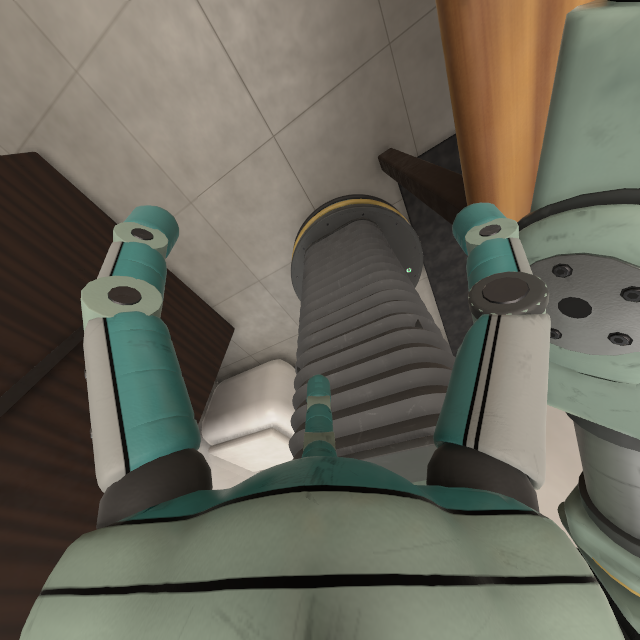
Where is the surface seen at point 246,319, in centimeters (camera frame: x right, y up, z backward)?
(-45.5, 0.3, -144.8)

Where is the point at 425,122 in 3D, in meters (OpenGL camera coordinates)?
(0.383, 0.717, -0.850)

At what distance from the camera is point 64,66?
2.452ft

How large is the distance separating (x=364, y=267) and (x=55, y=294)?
0.995m

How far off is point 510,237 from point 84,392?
1.067 meters

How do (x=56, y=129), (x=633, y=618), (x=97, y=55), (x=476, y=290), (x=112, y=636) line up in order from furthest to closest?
1. (x=56, y=129)
2. (x=97, y=55)
3. (x=633, y=618)
4. (x=476, y=290)
5. (x=112, y=636)

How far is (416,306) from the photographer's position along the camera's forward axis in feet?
1.467

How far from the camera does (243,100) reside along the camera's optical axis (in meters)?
0.805

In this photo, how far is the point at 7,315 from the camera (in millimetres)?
655

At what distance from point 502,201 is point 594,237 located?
0.275 m

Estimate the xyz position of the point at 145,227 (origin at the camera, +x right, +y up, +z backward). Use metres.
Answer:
(-0.067, 0.035, -0.089)

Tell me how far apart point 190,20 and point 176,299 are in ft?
3.222

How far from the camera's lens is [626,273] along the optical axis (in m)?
0.088

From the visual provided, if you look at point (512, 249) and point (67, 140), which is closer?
point (512, 249)

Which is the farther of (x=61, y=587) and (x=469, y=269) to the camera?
(x=469, y=269)

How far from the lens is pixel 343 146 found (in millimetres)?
892

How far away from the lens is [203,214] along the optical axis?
1044mm

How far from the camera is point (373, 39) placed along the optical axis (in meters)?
0.720

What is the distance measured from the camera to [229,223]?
107.1cm

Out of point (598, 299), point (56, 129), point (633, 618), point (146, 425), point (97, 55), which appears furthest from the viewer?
point (56, 129)

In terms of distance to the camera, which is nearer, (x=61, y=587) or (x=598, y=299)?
(x=61, y=587)

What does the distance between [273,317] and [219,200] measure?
0.677m

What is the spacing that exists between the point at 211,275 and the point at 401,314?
3.684 ft
